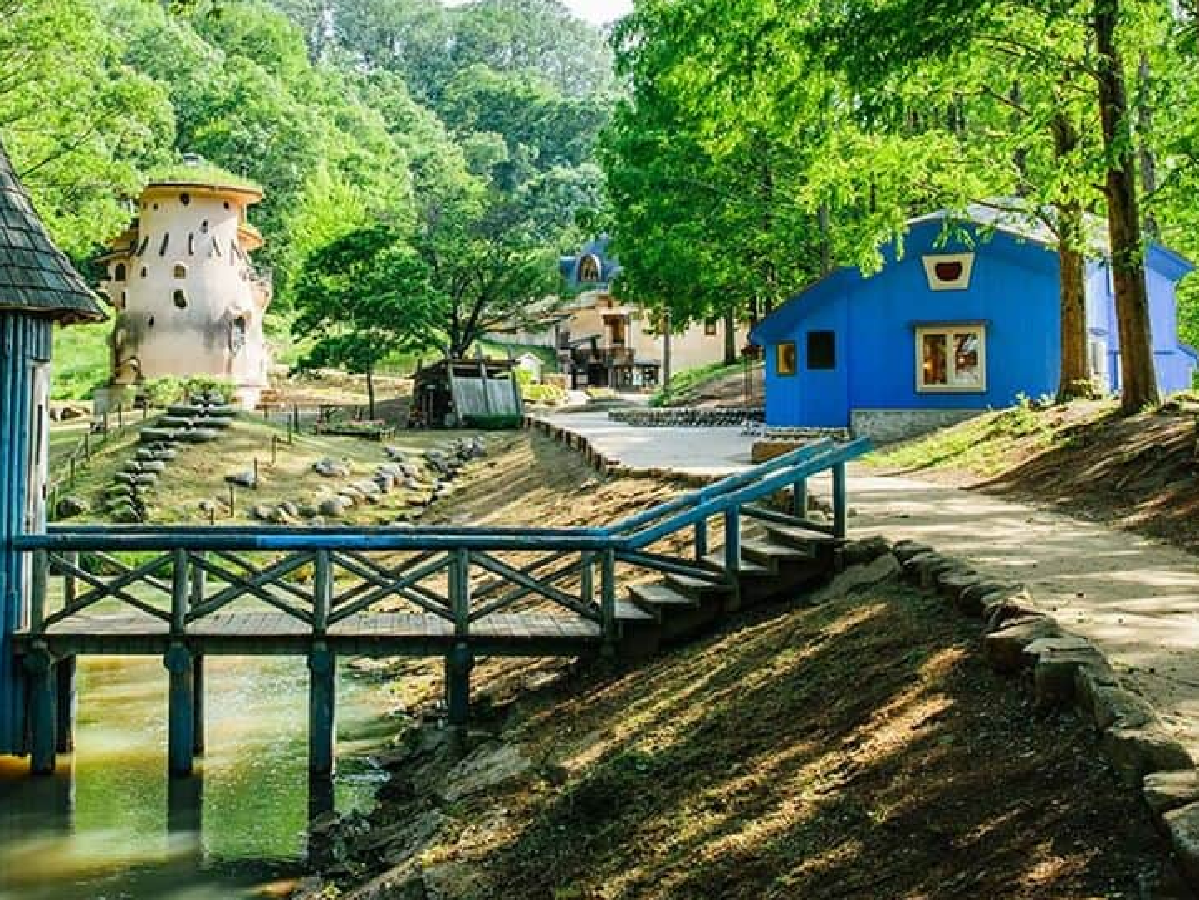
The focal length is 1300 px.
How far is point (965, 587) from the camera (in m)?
8.23
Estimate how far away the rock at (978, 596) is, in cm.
780.9
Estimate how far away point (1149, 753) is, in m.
4.92
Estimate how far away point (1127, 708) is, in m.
5.40
